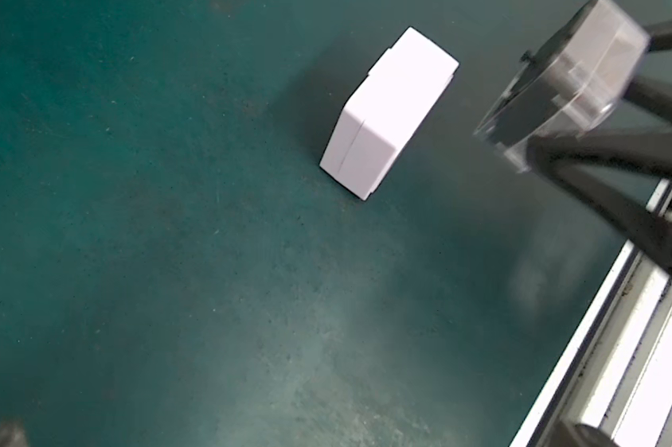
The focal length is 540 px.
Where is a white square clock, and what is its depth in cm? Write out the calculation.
Pixel: (390, 110)
Edge pixels: (336, 181), (432, 41)
Apparent size = sqrt((432 - 336)**2 + (181 - 41)**2) = 170 px
Real size ~ 7.9 cm
Distance from the camera = focal length * real size / apparent size = 540 * 7.9 / 170 = 25.1 cm
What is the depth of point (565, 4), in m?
0.382
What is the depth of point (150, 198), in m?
0.253
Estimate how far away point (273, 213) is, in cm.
26.6
